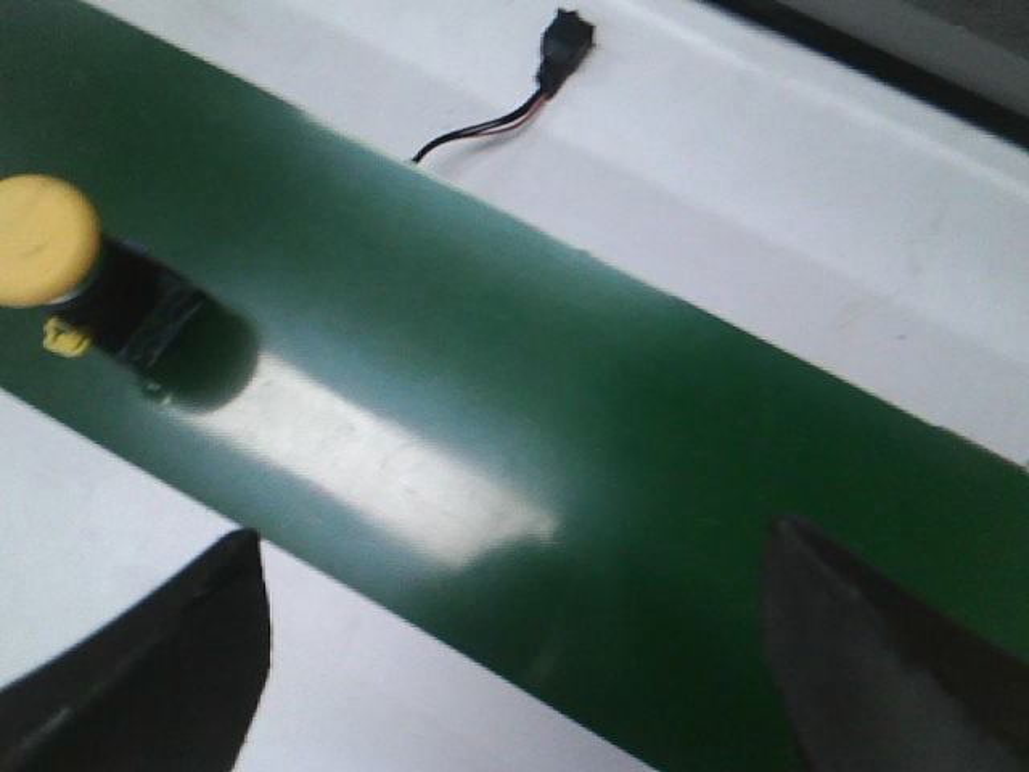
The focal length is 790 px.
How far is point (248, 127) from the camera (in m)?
0.302
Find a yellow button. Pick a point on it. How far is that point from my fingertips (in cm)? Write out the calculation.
Where the fingertips would meet: pixel (530, 584), depth: about 11.7 cm
Yellow button: pixel (49, 221), depth: about 21.3 cm
Forward = object depth - fingertip depth = 21.3 - 11.7 = 9.6 cm
Right of the fingertips: about -12.6 cm
Down from the fingertips: about -7.1 cm
Straight-line distance = sqrt(forward^2 + right^2 + down^2) = sqrt(9.6^2 + (-12.6)^2 + (-7.1)^2) = 17.4 cm
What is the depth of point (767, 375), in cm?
27.9
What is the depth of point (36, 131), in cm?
30.2
